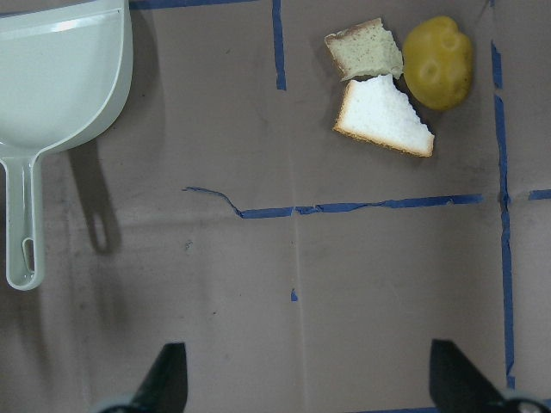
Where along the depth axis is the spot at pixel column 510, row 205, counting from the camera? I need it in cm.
It's roughly 44.2 cm from the lens.
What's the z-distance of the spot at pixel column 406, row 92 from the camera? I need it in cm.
It's about 43.4 cm away.
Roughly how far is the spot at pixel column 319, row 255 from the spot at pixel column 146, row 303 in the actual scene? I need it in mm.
That's roughly 203 mm.
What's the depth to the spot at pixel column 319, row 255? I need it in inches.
The depth is 17.6 in.
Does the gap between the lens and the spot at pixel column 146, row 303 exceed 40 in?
nope
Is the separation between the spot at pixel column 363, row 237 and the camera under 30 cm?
nope
